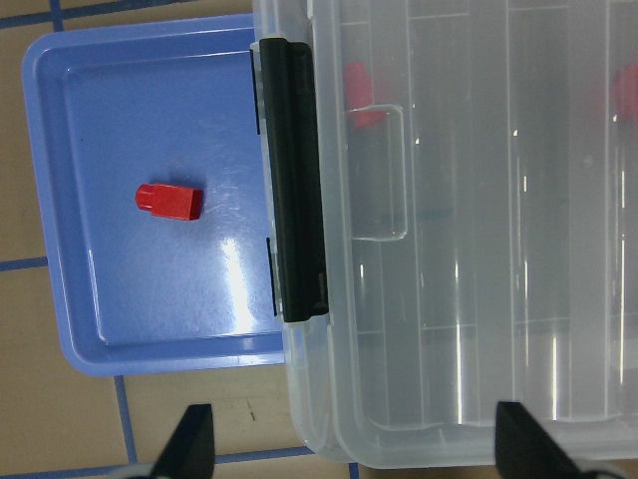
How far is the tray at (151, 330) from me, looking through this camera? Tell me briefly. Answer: Estimated at 18.8 inches.
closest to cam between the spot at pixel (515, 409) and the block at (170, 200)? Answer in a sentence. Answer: The spot at pixel (515, 409) is the nearer one.
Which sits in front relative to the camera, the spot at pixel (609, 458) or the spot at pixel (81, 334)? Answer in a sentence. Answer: The spot at pixel (609, 458) is closer to the camera.
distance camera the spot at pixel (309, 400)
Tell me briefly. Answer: 12.2 inches.
